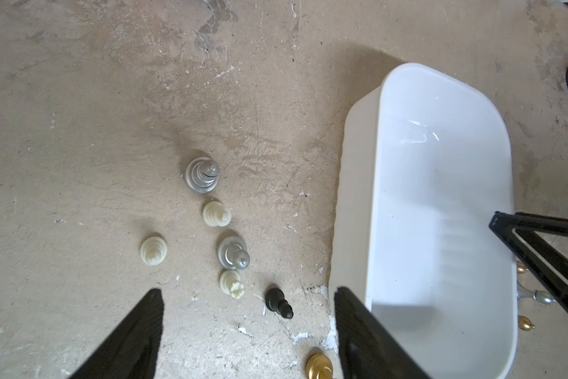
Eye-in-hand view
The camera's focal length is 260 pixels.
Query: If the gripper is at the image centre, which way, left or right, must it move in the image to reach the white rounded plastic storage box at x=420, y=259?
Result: right
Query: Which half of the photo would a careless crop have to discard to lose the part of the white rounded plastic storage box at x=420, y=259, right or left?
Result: right
